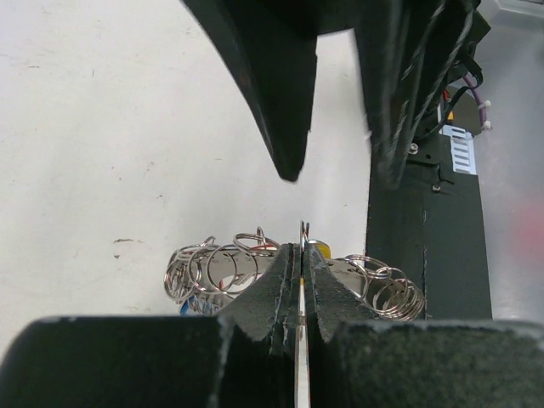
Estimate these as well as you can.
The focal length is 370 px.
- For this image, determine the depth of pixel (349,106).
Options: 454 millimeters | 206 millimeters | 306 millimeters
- 454 millimeters
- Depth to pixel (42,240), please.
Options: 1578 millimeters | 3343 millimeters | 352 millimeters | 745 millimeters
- 352 millimeters
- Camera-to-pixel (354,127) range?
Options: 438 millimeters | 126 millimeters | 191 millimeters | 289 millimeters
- 438 millimeters
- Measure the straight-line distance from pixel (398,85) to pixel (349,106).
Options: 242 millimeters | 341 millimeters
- 341 millimeters
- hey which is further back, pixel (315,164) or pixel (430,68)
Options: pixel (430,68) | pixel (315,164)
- pixel (315,164)
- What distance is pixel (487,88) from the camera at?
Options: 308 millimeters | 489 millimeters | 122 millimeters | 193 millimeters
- 489 millimeters
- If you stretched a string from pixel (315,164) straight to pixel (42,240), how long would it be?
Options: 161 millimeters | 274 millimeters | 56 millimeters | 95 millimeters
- 274 millimeters
